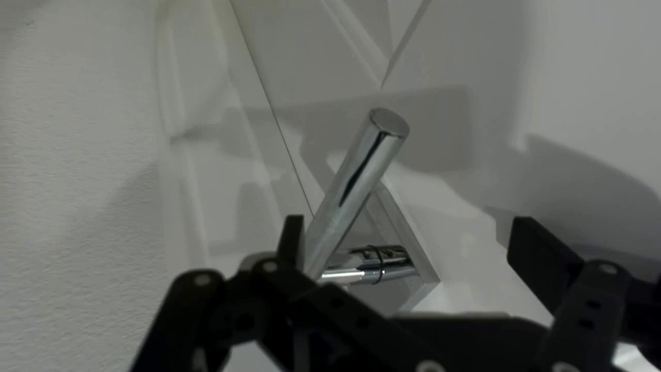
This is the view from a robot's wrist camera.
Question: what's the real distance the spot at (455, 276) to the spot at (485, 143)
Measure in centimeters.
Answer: Around 7.2 centimeters, point to point.

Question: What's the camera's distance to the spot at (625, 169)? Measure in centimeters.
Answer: Estimated at 13.9 centimeters.

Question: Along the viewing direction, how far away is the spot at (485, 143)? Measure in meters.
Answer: Roughly 0.192 meters.

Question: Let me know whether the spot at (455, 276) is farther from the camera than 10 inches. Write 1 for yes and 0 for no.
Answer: 0

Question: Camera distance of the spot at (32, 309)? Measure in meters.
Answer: The depth is 0.326 meters.

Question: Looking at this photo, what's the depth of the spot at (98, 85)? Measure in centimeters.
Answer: 54.8 centimeters.

